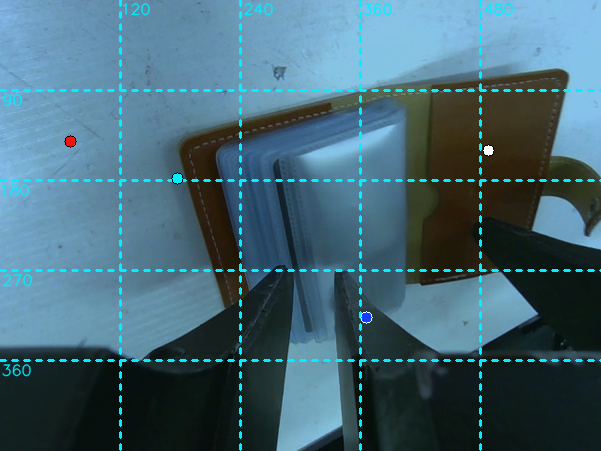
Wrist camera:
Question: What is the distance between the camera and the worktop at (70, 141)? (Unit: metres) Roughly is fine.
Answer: It's about 0.13 m away.

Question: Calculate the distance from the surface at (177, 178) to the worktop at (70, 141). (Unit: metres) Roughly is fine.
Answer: My estimate is 0.03 m.

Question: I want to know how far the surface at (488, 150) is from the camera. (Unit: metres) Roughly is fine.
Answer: The surface at (488, 150) sits about 0.17 m away.

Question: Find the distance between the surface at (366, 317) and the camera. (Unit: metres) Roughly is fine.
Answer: About 0.10 m from the camera.

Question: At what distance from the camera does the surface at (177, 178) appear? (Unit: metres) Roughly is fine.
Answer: Roughly 0.14 m from the viewpoint.

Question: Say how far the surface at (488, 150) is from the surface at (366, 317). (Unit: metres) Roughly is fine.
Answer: Straight line: 0.12 m.

